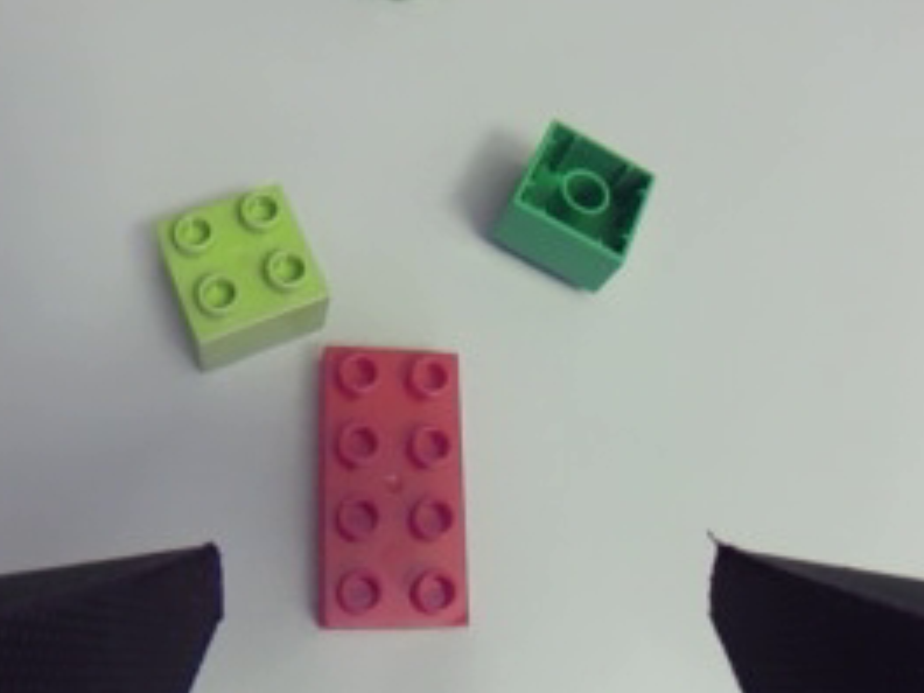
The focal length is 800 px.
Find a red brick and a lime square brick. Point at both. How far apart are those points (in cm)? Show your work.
Red brick: pixel (393, 488), depth ~ 17.0 cm
Lime square brick: pixel (246, 274), depth ~ 16.8 cm
Offset across the image ~ 5.6 cm
Depth offset = 17.0 - 16.8 = 0.2 cm
Total distance = sqrt(offset across the image**2 + depth offset**2) = sqrt(5.6**2 + 0.2**2) = 5.6 cm
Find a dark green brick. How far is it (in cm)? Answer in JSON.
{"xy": [579, 201], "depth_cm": 20.6}
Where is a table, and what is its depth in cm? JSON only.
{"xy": [894, 190], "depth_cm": 26.8}
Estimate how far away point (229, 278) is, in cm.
16.3
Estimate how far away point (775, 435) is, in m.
0.214
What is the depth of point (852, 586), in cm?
7.7
